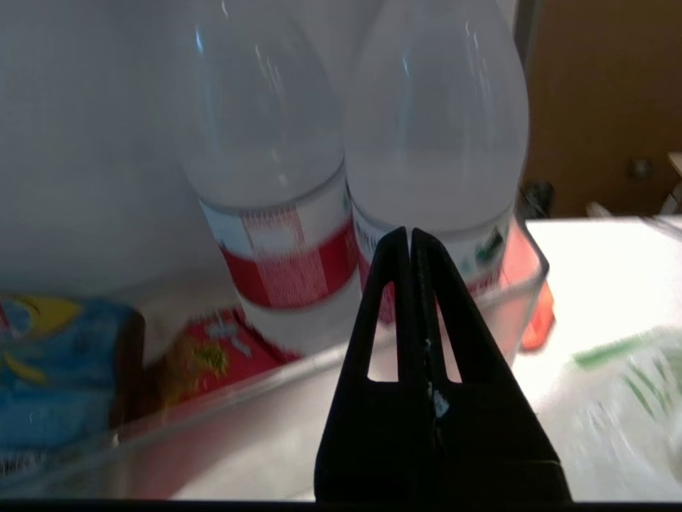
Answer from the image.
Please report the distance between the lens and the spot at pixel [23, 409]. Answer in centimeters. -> 17.1
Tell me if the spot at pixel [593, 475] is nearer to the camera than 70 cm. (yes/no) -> Yes
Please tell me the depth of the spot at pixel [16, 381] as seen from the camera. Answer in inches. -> 7.1
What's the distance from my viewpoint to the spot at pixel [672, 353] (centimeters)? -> 48.7
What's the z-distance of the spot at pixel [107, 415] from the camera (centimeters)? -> 18.3
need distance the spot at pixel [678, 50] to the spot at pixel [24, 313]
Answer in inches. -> 73.1
